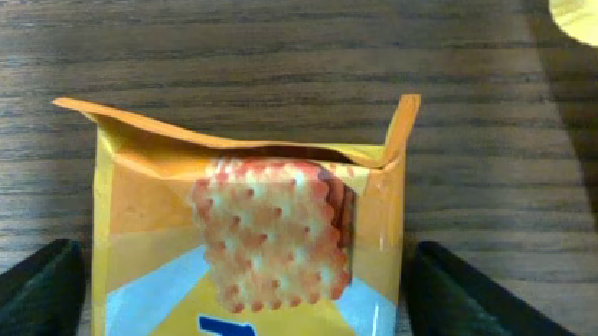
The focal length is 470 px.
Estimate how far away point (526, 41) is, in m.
0.10
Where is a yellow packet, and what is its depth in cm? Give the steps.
Location: (248, 228)
Opposite edges: (94, 229), (402, 227)
Size in the image = √((402 - 94)² + (229 - 227)²) = 308 px
Actual size ≈ 5.1 cm
Distance from the camera = focal length · actual size / size in the image = 470 · 5.1 / 308 = 7.8 cm
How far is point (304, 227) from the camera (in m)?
0.07
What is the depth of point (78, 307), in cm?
9.6
